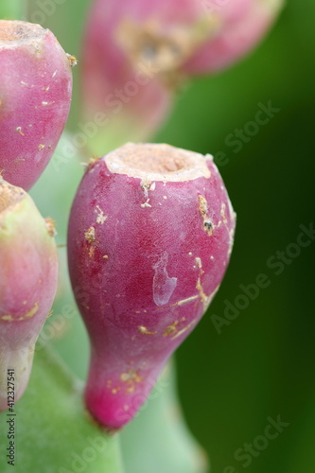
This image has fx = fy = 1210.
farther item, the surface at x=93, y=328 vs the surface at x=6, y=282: The surface at x=93, y=328.
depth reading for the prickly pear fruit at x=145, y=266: 0.261 meters.
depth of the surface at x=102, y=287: 0.268 meters.
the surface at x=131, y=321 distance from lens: 0.273 meters.
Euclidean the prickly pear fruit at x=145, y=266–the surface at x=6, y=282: 0.039 meters.
